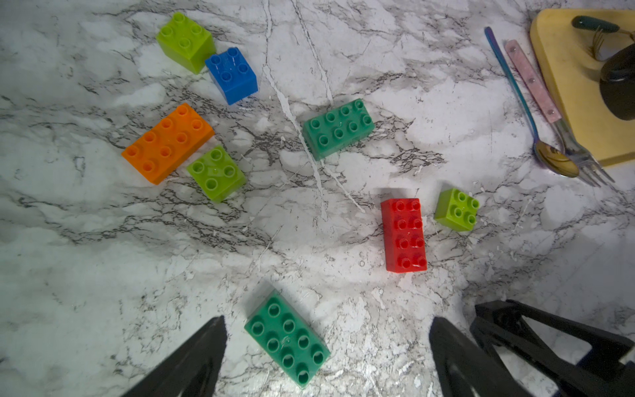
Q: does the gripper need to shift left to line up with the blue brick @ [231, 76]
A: Yes.
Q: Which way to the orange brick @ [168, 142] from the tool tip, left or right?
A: Left.
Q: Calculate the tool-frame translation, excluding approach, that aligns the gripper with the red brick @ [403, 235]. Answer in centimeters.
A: 7.1 centimeters right / 2.7 centimeters down.
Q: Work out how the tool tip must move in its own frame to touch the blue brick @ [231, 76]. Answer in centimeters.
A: 7.7 centimeters left / 9.2 centimeters up / 14.7 centimeters forward.
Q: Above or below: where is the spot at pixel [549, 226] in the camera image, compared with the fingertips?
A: Above.
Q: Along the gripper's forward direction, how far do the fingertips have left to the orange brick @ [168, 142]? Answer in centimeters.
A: 11.9 centimeters.
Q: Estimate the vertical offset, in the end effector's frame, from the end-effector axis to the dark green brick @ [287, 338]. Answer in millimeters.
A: 73 millimeters down.
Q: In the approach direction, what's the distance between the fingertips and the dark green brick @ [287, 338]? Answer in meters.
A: 0.044 meters.
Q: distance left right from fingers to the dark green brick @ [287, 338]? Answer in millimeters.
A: 28 millimeters left.
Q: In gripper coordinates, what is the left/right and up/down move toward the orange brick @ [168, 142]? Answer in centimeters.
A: 12.7 centimeters left / 4.7 centimeters up.
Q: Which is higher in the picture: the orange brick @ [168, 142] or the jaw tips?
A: The orange brick @ [168, 142].
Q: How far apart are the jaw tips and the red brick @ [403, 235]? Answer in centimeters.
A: 12.9 centimeters.
